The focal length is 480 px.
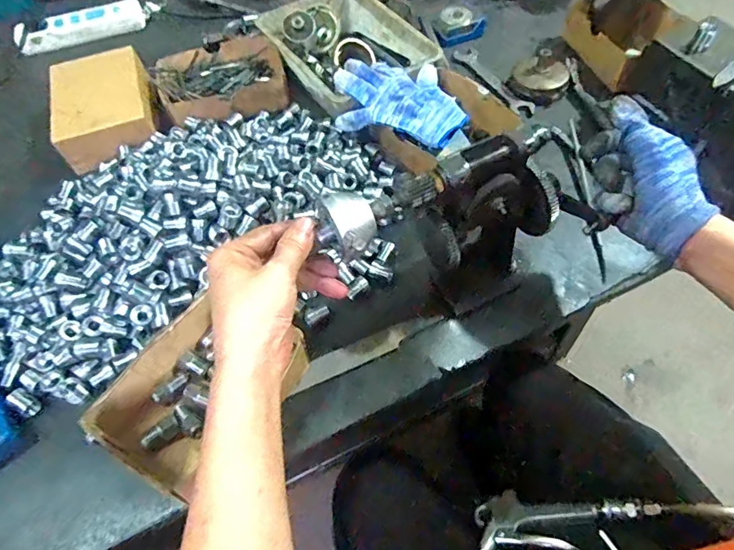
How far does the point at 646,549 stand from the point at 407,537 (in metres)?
0.234

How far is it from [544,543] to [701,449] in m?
0.754

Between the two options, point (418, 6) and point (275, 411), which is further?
point (418, 6)

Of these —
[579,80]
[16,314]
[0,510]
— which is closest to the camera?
[0,510]

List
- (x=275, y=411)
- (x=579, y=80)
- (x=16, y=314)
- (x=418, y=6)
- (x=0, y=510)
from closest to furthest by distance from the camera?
1. (x=275, y=411)
2. (x=0, y=510)
3. (x=16, y=314)
4. (x=579, y=80)
5. (x=418, y=6)

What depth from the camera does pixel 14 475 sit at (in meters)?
0.433

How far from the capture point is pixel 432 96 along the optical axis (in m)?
0.602

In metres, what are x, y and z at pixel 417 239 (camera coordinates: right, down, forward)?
(0.056, -0.039, 0.527)

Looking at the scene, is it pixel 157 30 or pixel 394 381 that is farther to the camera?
pixel 157 30

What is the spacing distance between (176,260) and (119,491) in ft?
0.714

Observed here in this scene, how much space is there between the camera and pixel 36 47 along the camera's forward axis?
0.808 m

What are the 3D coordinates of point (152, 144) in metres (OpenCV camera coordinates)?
(-0.278, -0.170, 0.626)

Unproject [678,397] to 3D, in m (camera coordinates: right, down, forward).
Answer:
(0.673, 0.264, 1.038)

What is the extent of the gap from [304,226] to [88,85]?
50.5cm

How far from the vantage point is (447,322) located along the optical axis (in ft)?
1.620

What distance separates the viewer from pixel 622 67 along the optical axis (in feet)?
2.129

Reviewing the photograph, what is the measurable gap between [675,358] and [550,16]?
753 mm

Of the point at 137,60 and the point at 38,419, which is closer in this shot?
the point at 38,419

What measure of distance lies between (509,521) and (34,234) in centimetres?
62.4

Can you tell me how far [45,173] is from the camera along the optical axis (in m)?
0.657

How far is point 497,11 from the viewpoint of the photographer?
0.823 m

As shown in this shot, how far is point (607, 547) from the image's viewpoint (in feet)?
1.492

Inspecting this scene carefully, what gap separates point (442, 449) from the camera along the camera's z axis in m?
0.582
